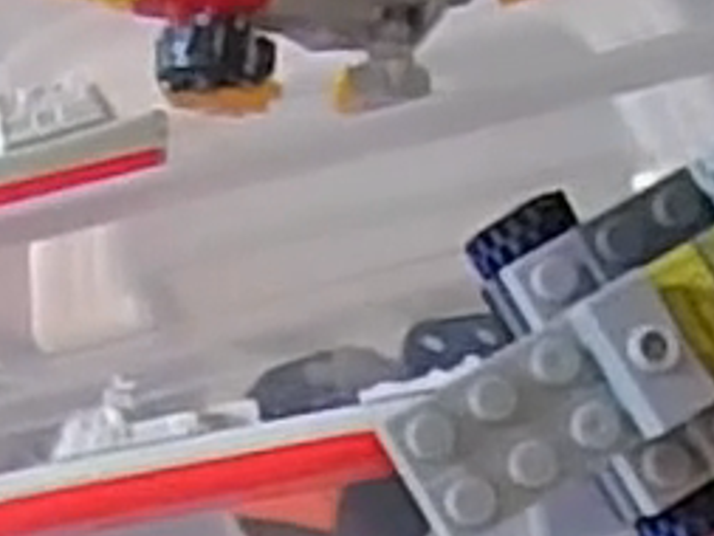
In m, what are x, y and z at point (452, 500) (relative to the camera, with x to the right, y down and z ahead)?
(0.010, 0.024, 0.197)

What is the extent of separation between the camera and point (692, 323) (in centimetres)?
20.5

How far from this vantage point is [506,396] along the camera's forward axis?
7.85 inches

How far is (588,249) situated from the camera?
8.35 inches

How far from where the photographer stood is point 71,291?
1.089 feet

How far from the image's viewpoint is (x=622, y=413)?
0.201 m

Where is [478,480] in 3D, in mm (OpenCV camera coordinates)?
(13, 22, 197)

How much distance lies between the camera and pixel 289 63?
0.771ft

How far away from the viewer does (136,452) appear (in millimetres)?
221

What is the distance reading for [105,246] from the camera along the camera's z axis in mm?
333

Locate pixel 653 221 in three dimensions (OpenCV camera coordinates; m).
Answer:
(0.034, -0.005, 0.212)

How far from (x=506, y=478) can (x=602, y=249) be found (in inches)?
1.18

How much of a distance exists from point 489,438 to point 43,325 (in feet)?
0.478

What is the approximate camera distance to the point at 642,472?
0.211 meters
